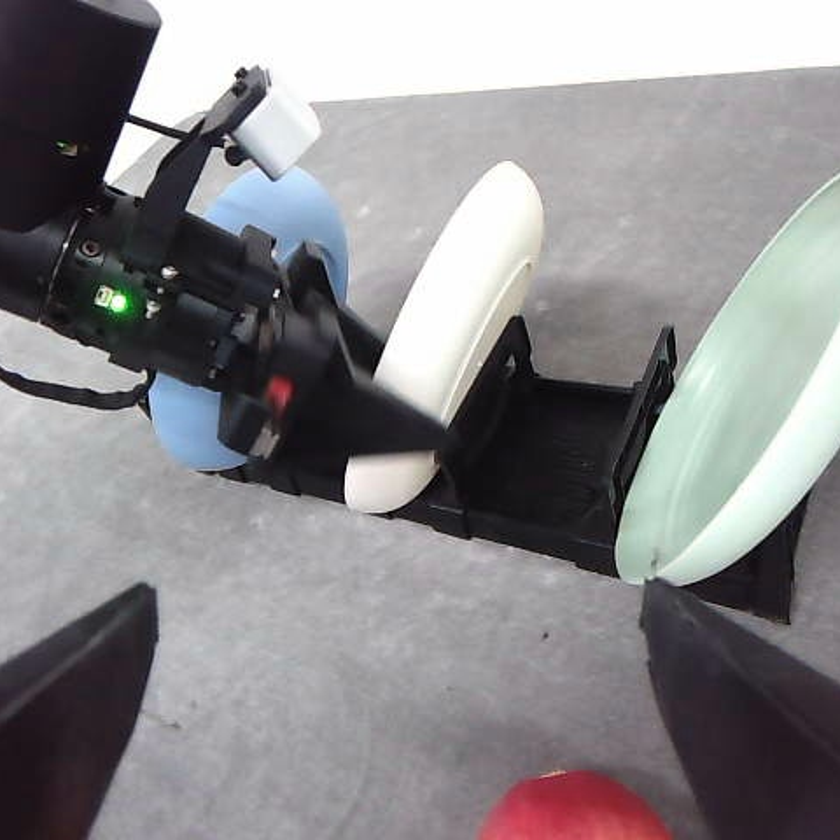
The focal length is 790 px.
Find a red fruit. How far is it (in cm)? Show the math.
Pixel: (562, 805)
Edge pixels: (496, 805), (646, 805)
Apparent span = 646 - 496 = 150 px
Actual span ≈ 5.6 cm
Depth = focal length * actual span / apparent span = 790 * 5.6 / 150 = 29.5 cm
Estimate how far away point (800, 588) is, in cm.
37.4
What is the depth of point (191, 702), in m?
0.45
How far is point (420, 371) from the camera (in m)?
0.34
